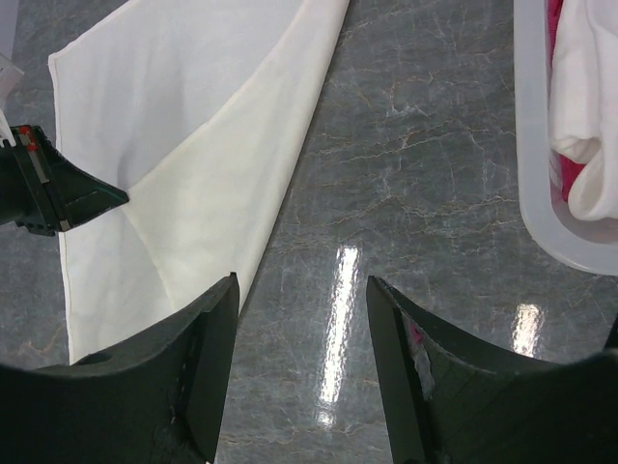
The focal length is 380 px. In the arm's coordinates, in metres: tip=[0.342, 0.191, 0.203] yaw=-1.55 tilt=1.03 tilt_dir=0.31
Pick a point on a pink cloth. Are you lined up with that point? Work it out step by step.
Pink cloth: pixel (570, 168)
Spot straight below the gripper: (400, 278)
Error right in the image ≈ 0.115 m
Error up in the image ≈ 0.066 m
Image right, in the arm's axes = (cos(yaw), sin(yaw)) = (cos(-1.55), sin(-1.55)) = (0.021, -1.000)
Image up, in the arm's axes = (-sin(yaw), cos(yaw)) = (1.000, 0.021)
Move = error right × image right + error up × image up = 0.115 × (0.021, -1.000) + 0.066 × (1.000, 0.021) = (0.068, -0.114) m
Goal = tip + move = (0.342, 0.191) + (0.068, -0.114) = (0.410, 0.077) m
Distance to move = √(0.068² + (-0.114)²) = 0.133 m
Lined up (within 0.02 m)? 0.133 ≥ 0.02, so no
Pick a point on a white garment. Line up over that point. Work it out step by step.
White garment: pixel (187, 99)
Spot straight below the gripper: (400, 278)
Error right in the image ≈ -0.231 m
Error up in the image ≈ 0.203 m
Image right, in the arm's axes = (cos(yaw), sin(yaw)) = (cos(-1.55), sin(-1.55)) = (0.021, -1.000)
Image up, in the arm's axes = (-sin(yaw), cos(yaw)) = (1.000, 0.021)
Move = error right × image right + error up × image up = -0.231 × (0.021, -1.000) + 0.203 × (1.000, 0.021) = (0.198, 0.235) m
Goal = tip + move = (0.342, 0.191) + (0.198, 0.235) = (0.540, 0.426) m
Distance to move = √(0.198² + 0.235²) = 0.307 m
Lined up to begin with (within 0.02 m)? 0.307 ≥ 0.02, so no
